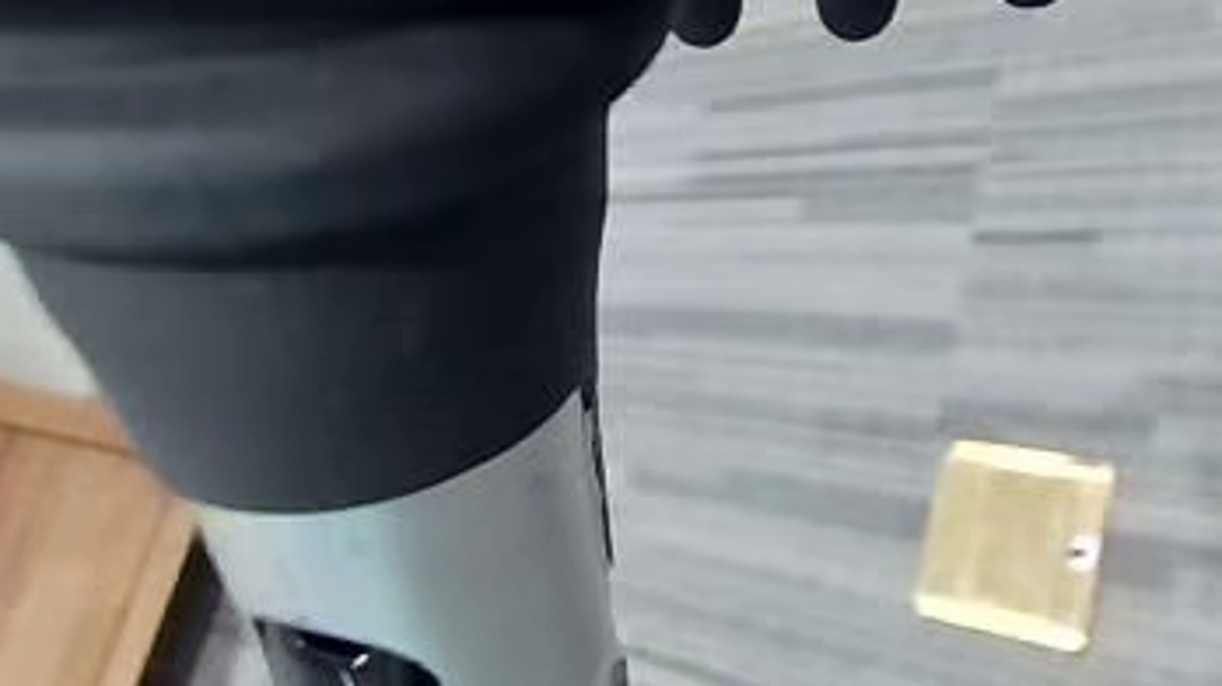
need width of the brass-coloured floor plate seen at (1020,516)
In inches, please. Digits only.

4.2

